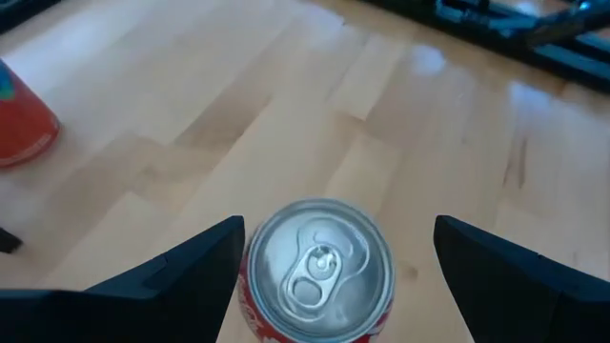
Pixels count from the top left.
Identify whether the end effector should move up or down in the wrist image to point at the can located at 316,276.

Down from the camera's view.

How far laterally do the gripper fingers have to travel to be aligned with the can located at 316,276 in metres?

Maybe 0.007 m left.

